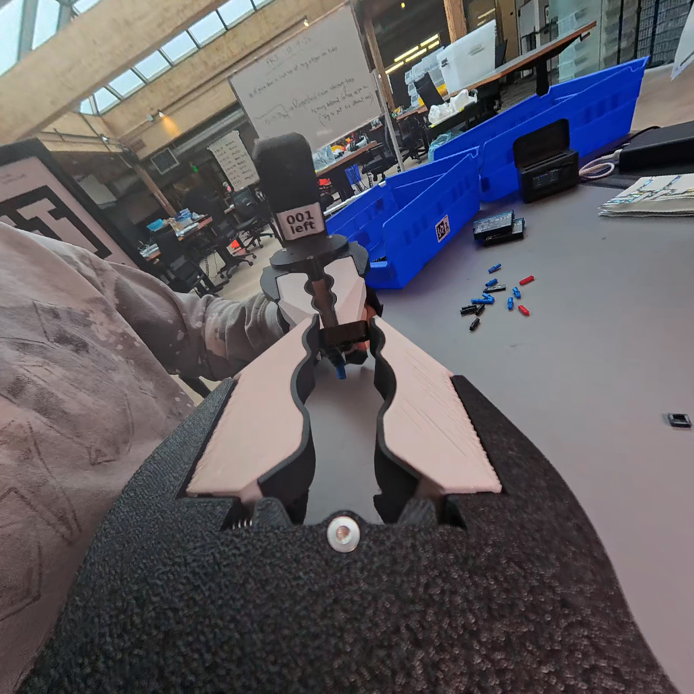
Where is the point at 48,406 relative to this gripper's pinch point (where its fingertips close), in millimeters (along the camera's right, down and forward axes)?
(-207, 56, 50)

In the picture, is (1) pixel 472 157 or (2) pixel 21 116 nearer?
(1) pixel 472 157

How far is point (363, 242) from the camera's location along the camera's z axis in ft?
2.02

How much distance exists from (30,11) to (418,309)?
22.869 ft

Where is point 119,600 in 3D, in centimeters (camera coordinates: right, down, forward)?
(-3.6, 4.1, 4.7)

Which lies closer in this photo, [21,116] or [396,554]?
[396,554]

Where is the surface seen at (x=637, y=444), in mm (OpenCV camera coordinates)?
(172, 58, 172)

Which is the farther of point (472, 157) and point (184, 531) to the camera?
point (472, 157)

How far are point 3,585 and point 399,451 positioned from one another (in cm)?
22.7

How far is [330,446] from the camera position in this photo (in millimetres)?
271

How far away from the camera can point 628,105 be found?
1.625 ft

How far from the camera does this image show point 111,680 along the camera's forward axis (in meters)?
0.04

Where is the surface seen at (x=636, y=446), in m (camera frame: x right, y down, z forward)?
(0.171, 0.059, 0.172)

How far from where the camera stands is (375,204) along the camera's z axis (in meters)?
0.63

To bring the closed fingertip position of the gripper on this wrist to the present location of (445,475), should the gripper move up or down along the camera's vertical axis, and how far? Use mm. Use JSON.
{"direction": "down", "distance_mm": 43}

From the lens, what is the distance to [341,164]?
2.59 metres

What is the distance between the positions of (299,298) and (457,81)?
15.555 ft

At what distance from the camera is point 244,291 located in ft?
11.83

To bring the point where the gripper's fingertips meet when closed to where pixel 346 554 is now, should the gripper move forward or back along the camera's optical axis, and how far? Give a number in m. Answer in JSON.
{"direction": "back", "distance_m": 0.100}

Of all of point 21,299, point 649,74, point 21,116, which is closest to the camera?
point 21,299

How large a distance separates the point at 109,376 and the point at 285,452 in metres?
0.27

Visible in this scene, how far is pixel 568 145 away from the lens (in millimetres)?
458

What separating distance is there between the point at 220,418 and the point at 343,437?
206 millimetres

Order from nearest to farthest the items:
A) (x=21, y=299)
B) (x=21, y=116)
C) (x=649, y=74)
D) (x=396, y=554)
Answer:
1. (x=396, y=554)
2. (x=21, y=299)
3. (x=649, y=74)
4. (x=21, y=116)

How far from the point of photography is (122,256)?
673mm

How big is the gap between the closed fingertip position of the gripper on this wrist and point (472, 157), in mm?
490

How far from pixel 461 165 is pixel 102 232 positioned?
2.449 ft
